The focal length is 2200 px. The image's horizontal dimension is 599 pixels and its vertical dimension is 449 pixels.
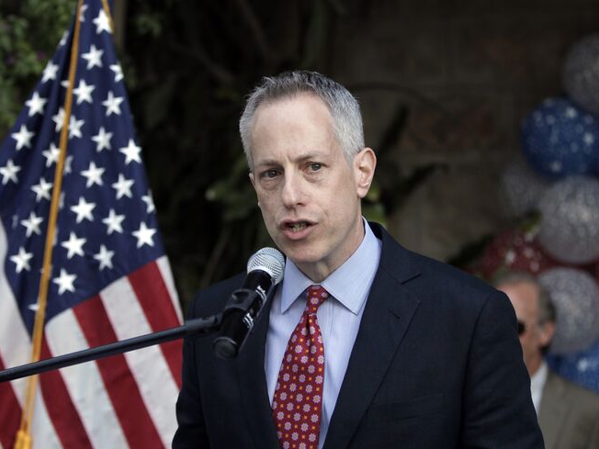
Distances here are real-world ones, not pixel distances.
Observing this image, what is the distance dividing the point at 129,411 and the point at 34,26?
261 cm

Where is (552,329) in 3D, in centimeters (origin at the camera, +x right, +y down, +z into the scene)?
(89, 37, 775)

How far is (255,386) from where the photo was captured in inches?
149

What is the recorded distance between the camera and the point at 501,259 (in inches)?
355

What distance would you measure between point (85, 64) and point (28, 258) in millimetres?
602

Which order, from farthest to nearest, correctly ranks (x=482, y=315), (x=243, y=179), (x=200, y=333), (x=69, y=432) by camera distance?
(x=243, y=179)
(x=69, y=432)
(x=482, y=315)
(x=200, y=333)

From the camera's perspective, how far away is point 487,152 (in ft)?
34.2

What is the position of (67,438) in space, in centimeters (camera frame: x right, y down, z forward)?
(-66, 60, 621)

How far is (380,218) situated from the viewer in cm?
895

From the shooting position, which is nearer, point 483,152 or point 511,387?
point 511,387

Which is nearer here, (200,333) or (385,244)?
(200,333)

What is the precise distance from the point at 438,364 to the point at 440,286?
0.21 metres

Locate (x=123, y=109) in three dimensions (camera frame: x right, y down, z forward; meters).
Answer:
(-0.51, -0.34, 6.42)

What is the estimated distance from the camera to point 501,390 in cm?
355

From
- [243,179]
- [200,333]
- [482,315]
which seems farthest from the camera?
[243,179]

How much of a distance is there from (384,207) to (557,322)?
197 centimetres

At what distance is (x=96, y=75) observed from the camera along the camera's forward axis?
6479mm

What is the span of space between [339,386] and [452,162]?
22.7ft

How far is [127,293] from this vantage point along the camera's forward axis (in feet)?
20.7

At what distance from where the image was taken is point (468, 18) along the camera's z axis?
10.5 m

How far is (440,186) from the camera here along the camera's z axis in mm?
10635

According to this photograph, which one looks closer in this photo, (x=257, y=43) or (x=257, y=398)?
(x=257, y=398)

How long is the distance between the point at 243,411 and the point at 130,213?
262cm
